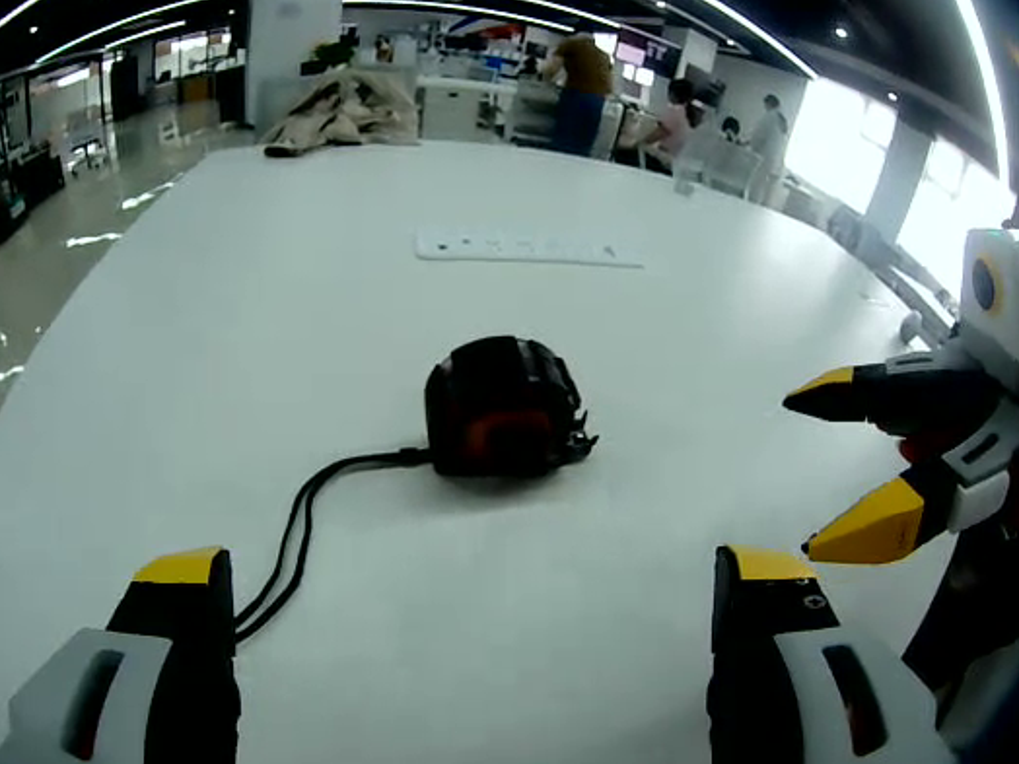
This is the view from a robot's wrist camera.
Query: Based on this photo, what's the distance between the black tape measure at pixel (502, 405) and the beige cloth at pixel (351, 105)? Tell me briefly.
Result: approx 98 cm
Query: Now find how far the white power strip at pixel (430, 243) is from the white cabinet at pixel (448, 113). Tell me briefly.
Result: Best guess: 272 cm.
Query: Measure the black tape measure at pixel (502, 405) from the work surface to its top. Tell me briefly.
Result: It's 8 cm tall.
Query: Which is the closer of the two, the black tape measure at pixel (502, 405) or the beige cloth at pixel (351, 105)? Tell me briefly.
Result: The black tape measure is nearer the lens.
